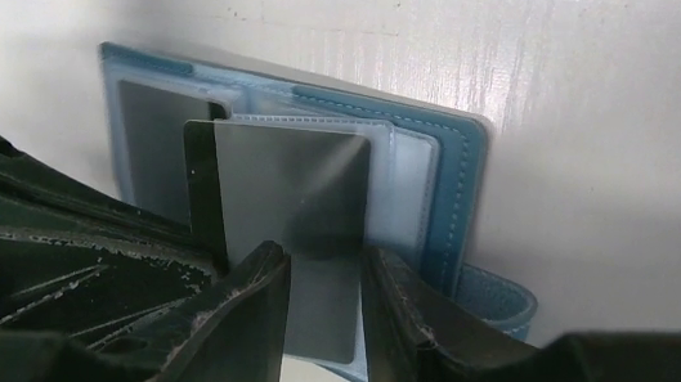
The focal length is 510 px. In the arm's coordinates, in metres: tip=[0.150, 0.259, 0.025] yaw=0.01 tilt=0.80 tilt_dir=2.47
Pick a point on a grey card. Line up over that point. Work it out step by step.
Grey card: at (289, 187)
Spot straight below the gripper: (334, 247)
Error right in the picture ≈ -0.014 m
Error up in the picture ≈ 0.017 m
Picture right, in the arm's axes = (cos(yaw), sin(yaw)) = (cos(0.01), sin(0.01)) = (1.000, 0.010)
Picture up, in the arm's axes = (-sin(yaw), cos(yaw)) = (-0.010, 1.000)
Move = error right × picture right + error up × picture up = -0.014 × (1.000, 0.010) + 0.017 × (-0.010, 1.000) = (-0.014, 0.017) m
Goal = tip + move = (0.150, 0.259) + (-0.014, 0.017) = (0.136, 0.276) m
Length of the move = √((-0.014)² + 0.017²) = 0.022 m
Already lined up (within 0.02 m)? 0.022 ≥ 0.02, so no
